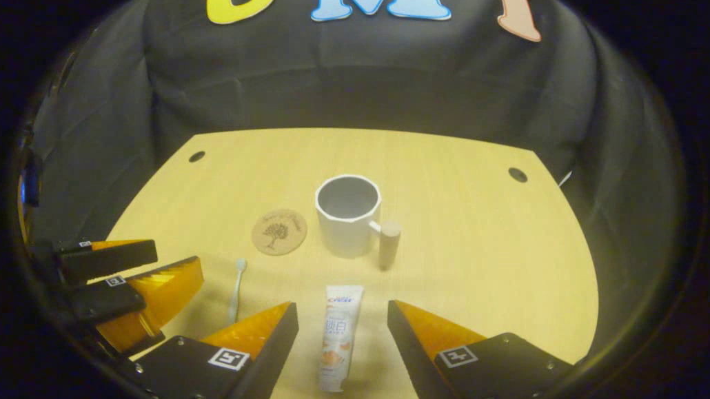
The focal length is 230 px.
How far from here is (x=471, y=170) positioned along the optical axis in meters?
0.46

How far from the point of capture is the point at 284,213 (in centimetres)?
36.9

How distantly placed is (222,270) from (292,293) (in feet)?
0.41

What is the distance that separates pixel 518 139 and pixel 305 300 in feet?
2.49

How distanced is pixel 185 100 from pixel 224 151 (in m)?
0.35

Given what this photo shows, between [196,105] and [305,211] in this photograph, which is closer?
[305,211]

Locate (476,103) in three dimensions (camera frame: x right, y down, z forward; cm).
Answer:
(33.7, -29.9, 49.0)

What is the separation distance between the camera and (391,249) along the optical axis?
24.6 centimetres

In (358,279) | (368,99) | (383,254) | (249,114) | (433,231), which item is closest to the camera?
(383,254)

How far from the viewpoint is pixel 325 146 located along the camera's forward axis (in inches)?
21.06

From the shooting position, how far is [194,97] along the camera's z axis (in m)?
0.54

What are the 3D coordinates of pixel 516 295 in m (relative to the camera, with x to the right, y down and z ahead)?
(0.251, 0.164, 0.241)

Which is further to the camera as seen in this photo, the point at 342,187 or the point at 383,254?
the point at 342,187

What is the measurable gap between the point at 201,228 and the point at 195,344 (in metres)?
0.36

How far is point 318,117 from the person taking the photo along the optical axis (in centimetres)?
58.5

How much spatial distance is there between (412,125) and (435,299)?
0.50 metres

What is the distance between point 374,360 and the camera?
0.20 metres

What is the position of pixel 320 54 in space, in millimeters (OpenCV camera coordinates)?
(-82, -421, 448)

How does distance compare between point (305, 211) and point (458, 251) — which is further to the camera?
point (305, 211)

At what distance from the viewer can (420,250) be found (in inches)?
12.46

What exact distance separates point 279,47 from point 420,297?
0.70 meters

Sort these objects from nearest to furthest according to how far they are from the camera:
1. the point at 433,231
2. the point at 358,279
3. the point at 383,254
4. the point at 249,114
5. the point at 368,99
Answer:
the point at 383,254 → the point at 358,279 → the point at 433,231 → the point at 368,99 → the point at 249,114

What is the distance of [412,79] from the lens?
469 millimetres
